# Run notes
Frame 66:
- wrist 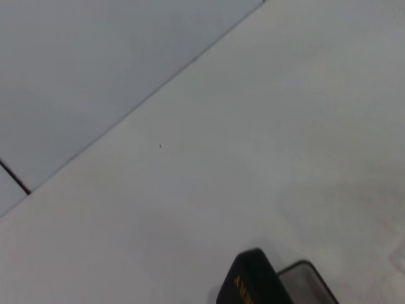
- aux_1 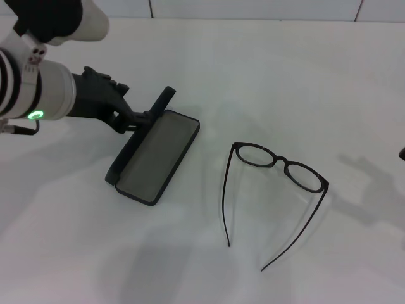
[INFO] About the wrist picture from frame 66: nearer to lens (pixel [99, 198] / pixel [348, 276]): pixel [348, 276]
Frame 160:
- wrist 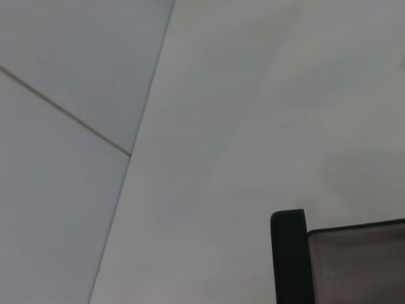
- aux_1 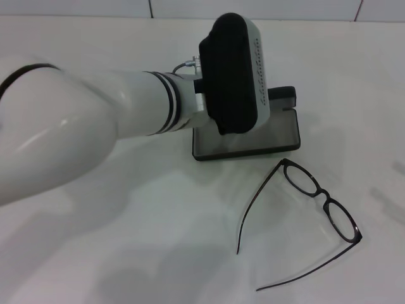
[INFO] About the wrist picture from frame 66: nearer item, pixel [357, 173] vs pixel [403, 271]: pixel [403, 271]
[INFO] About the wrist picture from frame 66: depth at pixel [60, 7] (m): 0.326
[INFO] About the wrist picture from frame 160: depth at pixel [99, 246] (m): 0.411
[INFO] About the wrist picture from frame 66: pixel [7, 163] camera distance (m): 0.360
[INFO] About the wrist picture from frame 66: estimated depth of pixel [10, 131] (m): 0.346
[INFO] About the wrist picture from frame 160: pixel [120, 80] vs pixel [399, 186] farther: pixel [120, 80]
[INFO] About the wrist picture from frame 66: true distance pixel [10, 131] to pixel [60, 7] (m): 0.115
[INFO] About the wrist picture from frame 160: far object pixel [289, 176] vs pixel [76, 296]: pixel [76, 296]
